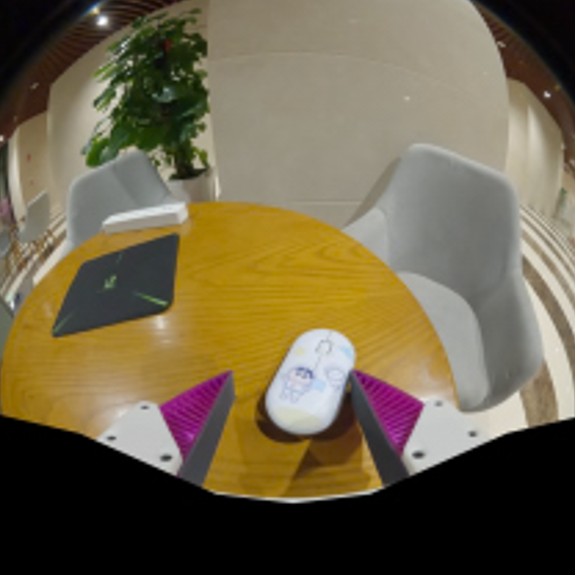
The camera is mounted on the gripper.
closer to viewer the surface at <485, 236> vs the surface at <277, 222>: the surface at <277, 222>
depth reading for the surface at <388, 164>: 802mm
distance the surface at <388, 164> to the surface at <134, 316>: 954mm
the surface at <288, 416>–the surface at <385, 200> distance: 787mm
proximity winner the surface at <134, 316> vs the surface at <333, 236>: the surface at <134, 316>
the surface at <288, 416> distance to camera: 147mm
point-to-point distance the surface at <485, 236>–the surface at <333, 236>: 641mm
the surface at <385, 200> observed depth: 745mm
